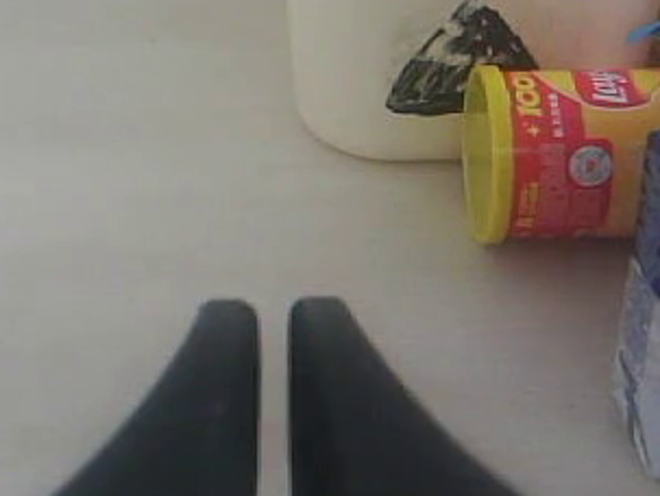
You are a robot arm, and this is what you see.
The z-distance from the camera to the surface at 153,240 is 0.46 m.
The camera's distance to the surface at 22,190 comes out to 0.49 m.
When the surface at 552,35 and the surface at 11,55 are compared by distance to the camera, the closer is the surface at 552,35.
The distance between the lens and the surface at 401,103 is 0.47 m.
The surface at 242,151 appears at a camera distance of 0.51 m.
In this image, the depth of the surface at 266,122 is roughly 0.54 m.
